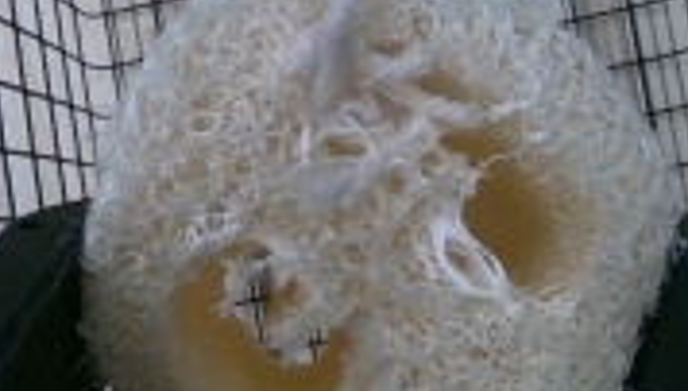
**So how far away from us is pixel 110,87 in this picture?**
It's roughly 214 mm from the lens.

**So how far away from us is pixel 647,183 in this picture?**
It's roughly 84 mm from the lens.

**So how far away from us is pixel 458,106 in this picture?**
It's roughly 79 mm from the lens.

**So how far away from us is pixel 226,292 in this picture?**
It's roughly 79 mm from the lens.

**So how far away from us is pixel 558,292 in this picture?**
It's roughly 82 mm from the lens.

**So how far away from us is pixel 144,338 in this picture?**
It's roughly 80 mm from the lens.

